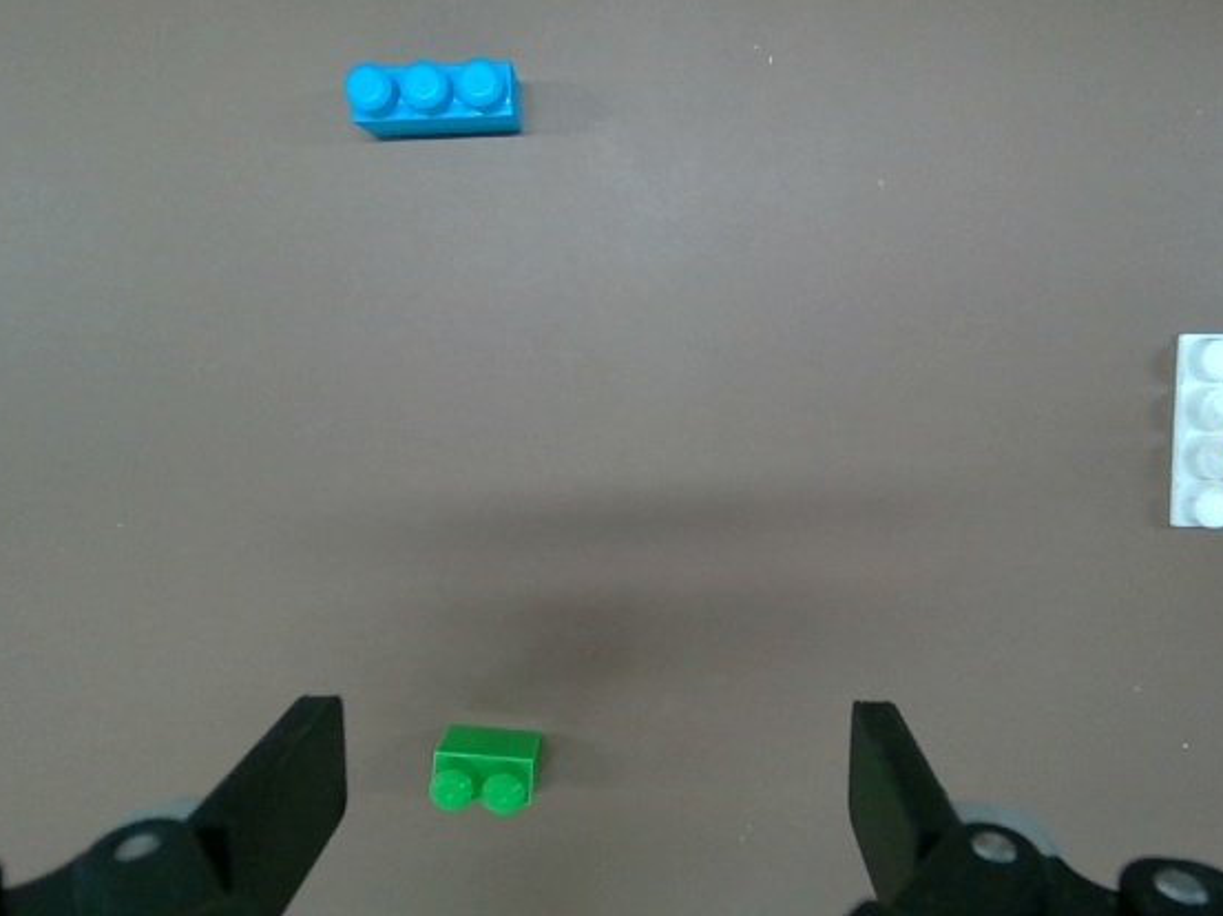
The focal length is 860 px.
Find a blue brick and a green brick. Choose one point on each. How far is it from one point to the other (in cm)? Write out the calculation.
Blue brick: at (432, 96), depth ≈ 48.2 cm
Green brick: at (485, 768), depth ≈ 52.5 cm
Gap in the image plane ≈ 39.9 cm
Depth gap = 52.5 - 48.2 = 4.3 cm
Straight-line distance = √(gap in the image plane² + depth gap²) = √(39.9² + 4.3²) = 40.1 cm
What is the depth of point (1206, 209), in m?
0.550
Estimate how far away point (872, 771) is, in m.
0.132
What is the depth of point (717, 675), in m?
0.569
